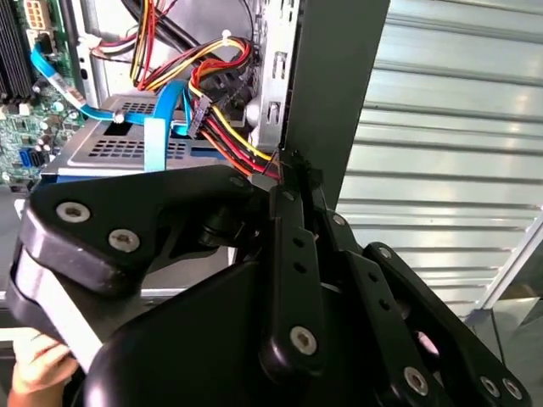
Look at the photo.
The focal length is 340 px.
- the spot at pixel (236, 299) z-depth: 7.6 centimeters
- estimated depth of the spot at pixel (346, 231): 12.2 centimeters
- larger camera distance the spot at pixel (381, 50) or the spot at pixel (39, 264): the spot at pixel (381, 50)
- measured depth of the spot at pixel (515, 56): 33.5 centimeters
- the spot at pixel (39, 264) to the spot at pixel (32, 250) straight line: 0.3 centimeters
- range to the spot at pixel (86, 201): 7.4 centimeters
- measured depth of the spot at pixel (32, 250): 6.6 centimeters
- real distance the spot at pixel (86, 201) to the spot at pixel (515, 56): 41.6 centimeters
